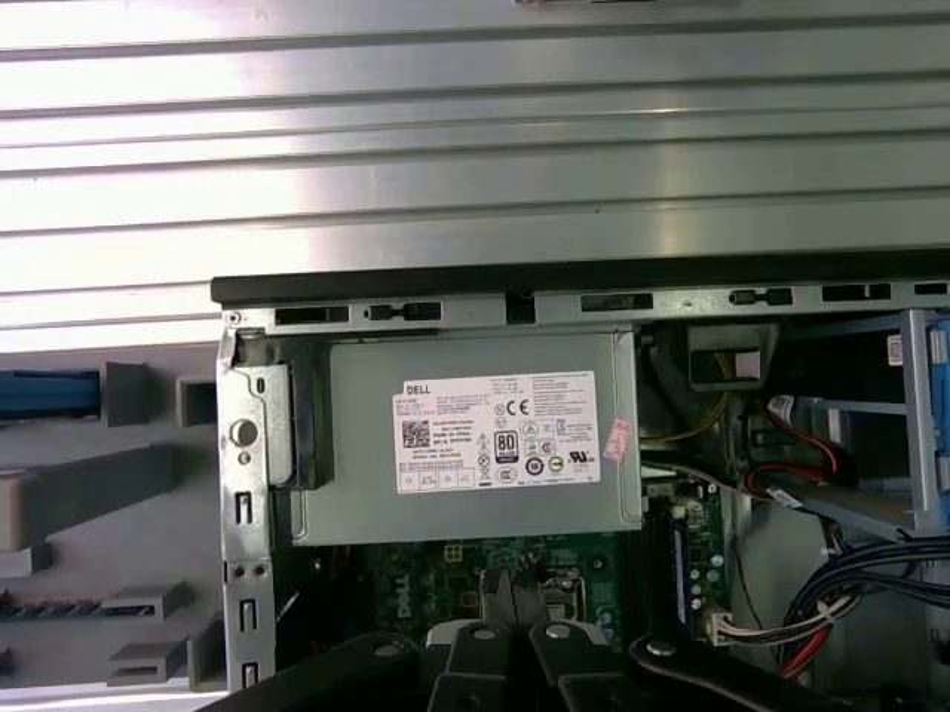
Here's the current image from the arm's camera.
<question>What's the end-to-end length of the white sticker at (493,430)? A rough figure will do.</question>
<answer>About 8 centimeters.</answer>
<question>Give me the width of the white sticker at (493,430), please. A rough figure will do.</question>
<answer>About 4 centimeters.</answer>
